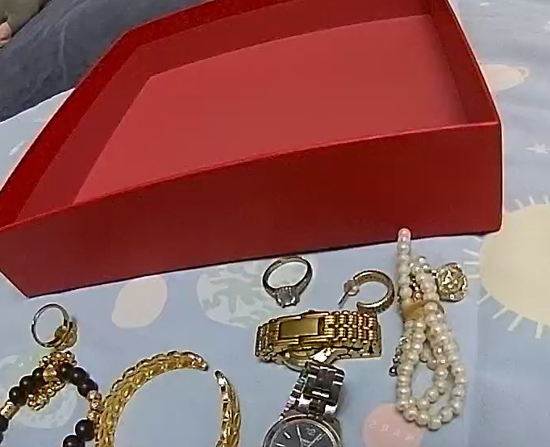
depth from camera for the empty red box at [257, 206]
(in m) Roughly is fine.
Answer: 0.19 metres
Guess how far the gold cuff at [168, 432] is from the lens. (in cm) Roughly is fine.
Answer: 16 centimetres
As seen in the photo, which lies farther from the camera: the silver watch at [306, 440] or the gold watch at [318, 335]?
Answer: the gold watch
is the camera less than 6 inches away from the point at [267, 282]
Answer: nope
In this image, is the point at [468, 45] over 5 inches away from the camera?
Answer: yep
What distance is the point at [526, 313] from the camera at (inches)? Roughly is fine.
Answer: 6 inches
